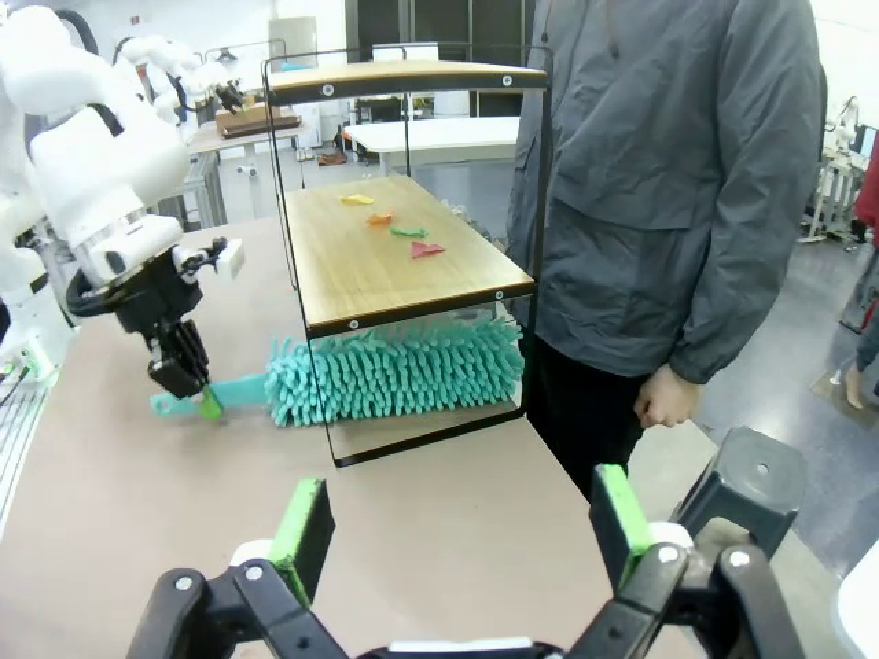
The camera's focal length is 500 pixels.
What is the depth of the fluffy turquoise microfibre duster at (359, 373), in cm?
53.9
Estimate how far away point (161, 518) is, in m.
0.403
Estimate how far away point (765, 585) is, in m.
0.075
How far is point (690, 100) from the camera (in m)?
0.429
